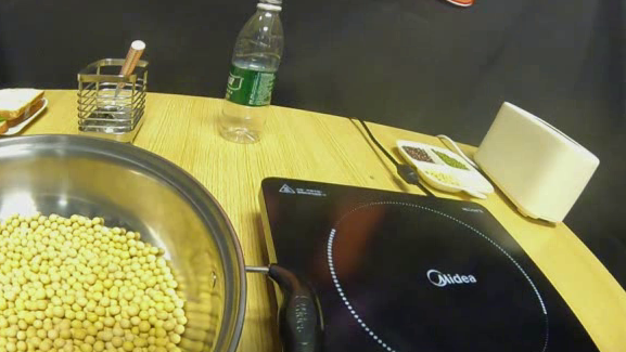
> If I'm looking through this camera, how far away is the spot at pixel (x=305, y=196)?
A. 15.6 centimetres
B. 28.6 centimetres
B
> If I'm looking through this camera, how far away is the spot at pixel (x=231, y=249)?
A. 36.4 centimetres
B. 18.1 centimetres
B
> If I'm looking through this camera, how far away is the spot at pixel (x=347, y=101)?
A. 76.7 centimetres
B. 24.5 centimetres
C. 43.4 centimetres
A
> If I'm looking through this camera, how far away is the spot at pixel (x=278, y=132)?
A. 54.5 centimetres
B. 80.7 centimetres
A
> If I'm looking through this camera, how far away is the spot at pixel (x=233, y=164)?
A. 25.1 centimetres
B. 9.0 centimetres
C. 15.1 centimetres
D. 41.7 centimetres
D
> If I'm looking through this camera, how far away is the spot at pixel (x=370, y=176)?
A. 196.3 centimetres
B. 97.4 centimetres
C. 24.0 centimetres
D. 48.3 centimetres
D
